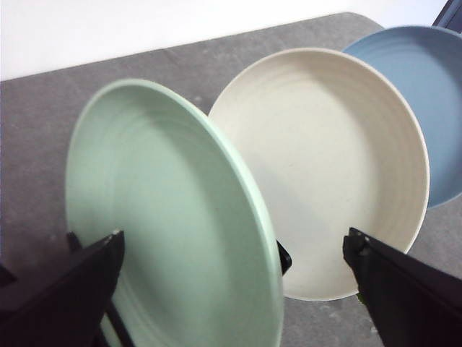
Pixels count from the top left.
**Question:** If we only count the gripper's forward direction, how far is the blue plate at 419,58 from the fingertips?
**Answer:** 9.9 inches

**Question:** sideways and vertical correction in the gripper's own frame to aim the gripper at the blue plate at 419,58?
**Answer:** 7.6 inches right / 2.5 inches up

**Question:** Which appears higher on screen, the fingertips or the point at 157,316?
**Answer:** the fingertips

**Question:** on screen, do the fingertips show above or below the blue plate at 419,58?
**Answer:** below

